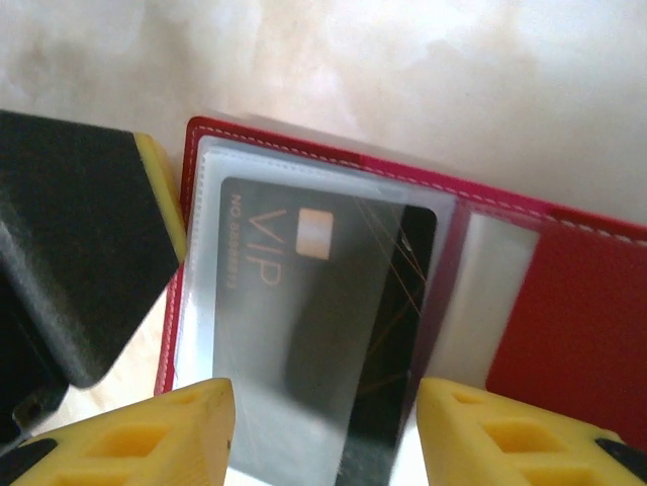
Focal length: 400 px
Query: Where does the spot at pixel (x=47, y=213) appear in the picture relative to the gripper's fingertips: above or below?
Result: In the picture, the spot at pixel (x=47, y=213) is above the gripper's fingertips.
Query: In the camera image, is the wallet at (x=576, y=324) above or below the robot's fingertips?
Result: In the camera image, the wallet at (x=576, y=324) is above the robot's fingertips.
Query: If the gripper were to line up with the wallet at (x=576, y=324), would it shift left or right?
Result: I'm going with right.
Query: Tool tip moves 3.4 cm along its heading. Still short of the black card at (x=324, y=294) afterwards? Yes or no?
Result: no
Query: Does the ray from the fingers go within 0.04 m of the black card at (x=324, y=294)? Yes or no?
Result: yes
